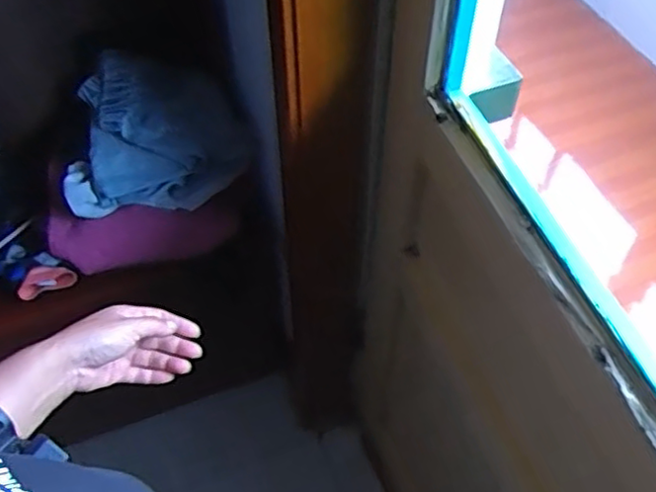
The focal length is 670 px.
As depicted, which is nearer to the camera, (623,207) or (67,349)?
(67,349)

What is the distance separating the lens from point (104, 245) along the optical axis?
1.10 meters

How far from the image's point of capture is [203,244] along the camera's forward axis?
3.758 feet

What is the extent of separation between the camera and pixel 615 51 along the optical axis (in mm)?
2264

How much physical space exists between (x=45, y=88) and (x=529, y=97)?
65.35 inches

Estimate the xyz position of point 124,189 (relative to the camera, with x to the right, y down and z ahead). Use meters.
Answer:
(-0.314, -0.088, 1.038)

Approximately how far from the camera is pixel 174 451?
57.30 inches

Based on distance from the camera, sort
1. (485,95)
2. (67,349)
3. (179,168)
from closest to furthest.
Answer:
(67,349)
(485,95)
(179,168)

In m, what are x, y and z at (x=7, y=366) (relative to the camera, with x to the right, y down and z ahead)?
(-0.259, 0.097, 0.541)

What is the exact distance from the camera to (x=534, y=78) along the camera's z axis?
2.34m

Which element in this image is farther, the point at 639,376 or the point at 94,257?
the point at 94,257

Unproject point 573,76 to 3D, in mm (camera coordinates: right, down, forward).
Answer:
(848, -585, 2316)

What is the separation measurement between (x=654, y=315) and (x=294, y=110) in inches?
56.94

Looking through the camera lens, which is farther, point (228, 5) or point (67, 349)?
point (228, 5)

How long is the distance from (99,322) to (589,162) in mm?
1974

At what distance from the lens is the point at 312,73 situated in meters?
0.87

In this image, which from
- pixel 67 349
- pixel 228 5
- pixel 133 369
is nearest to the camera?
pixel 67 349

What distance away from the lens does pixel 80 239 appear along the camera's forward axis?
107.7 centimetres

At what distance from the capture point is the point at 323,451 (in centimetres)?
144.1

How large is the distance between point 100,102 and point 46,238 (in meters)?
0.23

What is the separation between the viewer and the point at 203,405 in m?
1.53

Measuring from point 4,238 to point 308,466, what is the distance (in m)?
0.76

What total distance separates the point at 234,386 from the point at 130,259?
21.61 inches
